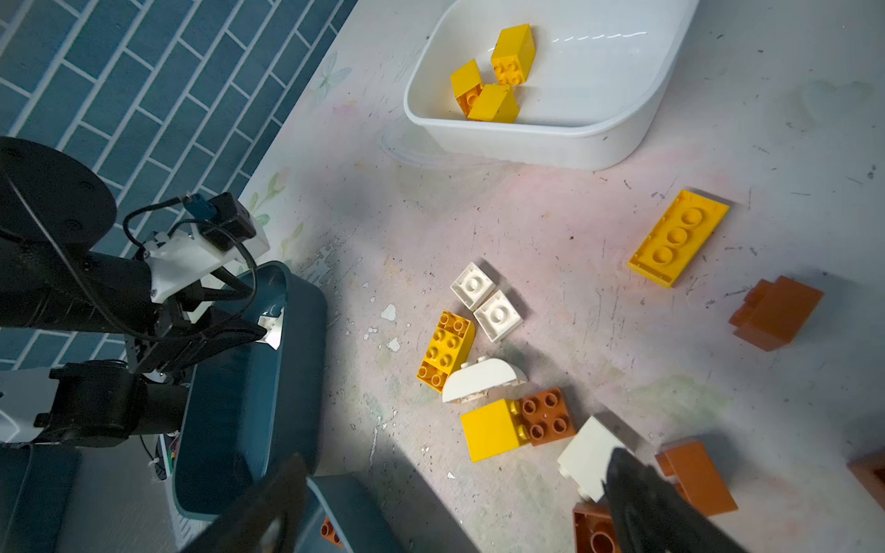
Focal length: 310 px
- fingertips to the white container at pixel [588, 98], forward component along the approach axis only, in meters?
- Around 0.283 meters forward.
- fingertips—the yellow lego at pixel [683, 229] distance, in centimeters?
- It's 23.3 centimeters.
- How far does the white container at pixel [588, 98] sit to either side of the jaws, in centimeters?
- Estimate: 13.8 centimeters right.
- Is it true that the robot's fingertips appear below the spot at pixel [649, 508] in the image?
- No.
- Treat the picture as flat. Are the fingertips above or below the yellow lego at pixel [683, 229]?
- In the picture, the fingertips are below the yellow lego at pixel [683, 229].
